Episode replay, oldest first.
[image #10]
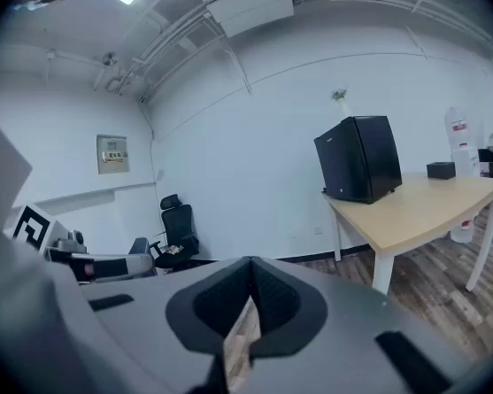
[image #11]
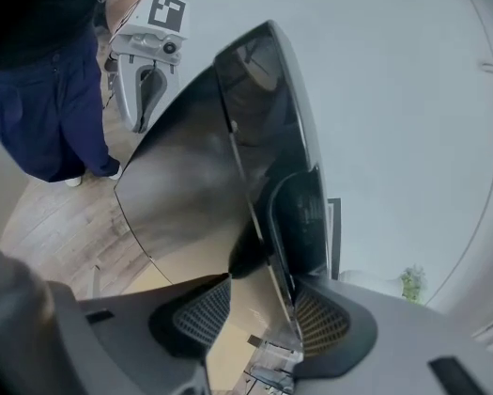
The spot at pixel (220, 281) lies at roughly nine centimetres from the camera.
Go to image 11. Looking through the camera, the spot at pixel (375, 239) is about fifty-nine centimetres away.
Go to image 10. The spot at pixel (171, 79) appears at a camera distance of one hundred sixty-one centimetres.
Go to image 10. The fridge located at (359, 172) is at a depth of fifty-nine centimetres.
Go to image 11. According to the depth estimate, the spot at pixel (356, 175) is fifty-three centimetres from the camera.
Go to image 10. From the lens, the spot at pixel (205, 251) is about one hundred ninety-five centimetres away.
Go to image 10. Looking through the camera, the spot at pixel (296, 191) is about one hundred thirty-three centimetres away.
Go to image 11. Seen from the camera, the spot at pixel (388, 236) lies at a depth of fifty-four centimetres.
